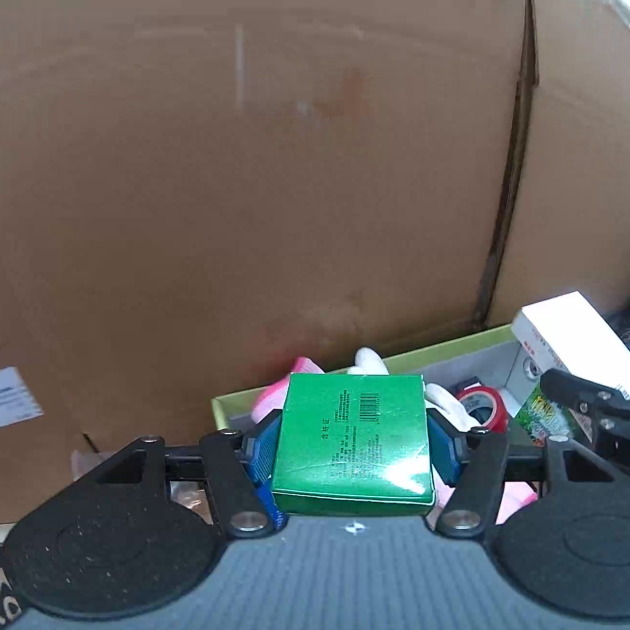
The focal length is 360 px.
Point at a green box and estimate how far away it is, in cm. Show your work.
Position in the image: (352, 451)
Edge pixels: (278, 443), (428, 446)
Apparent size = √((428 - 278)² + (446 - 443)²) = 150 px
Real size ≈ 5.1 cm
Depth = focal length × real size / apparent size = 360 × 5.1 / 150 = 12.2 cm
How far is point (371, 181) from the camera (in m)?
0.20
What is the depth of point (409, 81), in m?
0.17
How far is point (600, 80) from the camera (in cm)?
21.7
